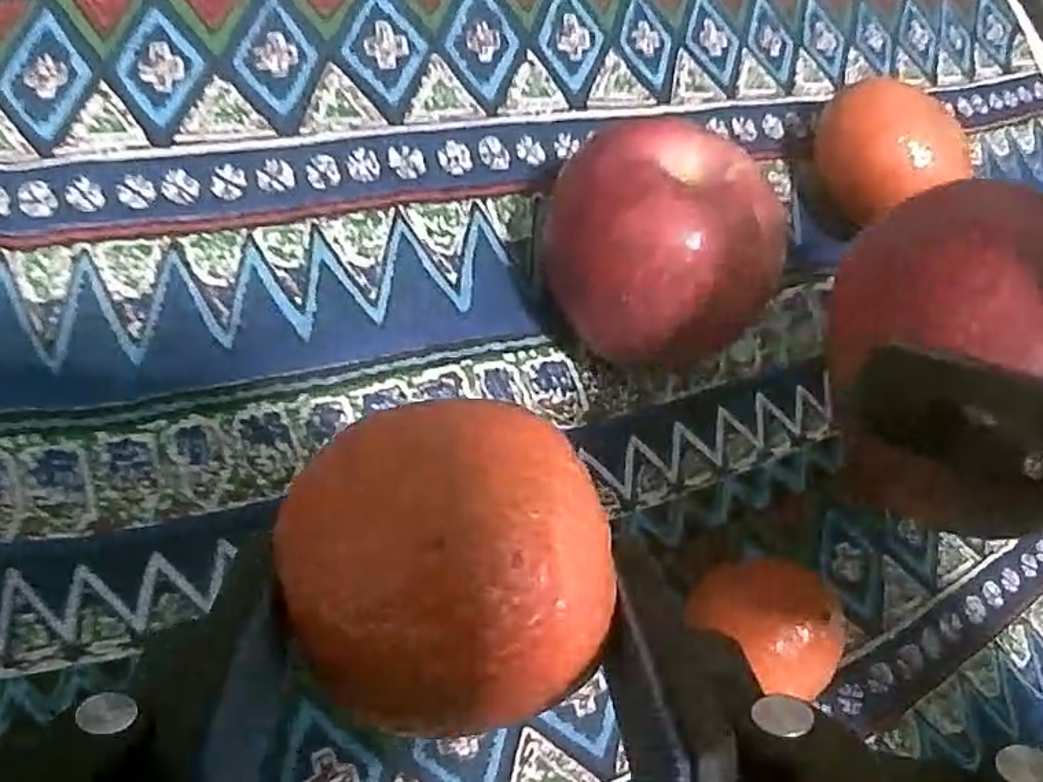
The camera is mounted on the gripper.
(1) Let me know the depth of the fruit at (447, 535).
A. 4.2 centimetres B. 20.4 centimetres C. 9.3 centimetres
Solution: C
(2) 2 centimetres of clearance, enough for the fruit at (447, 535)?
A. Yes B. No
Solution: B
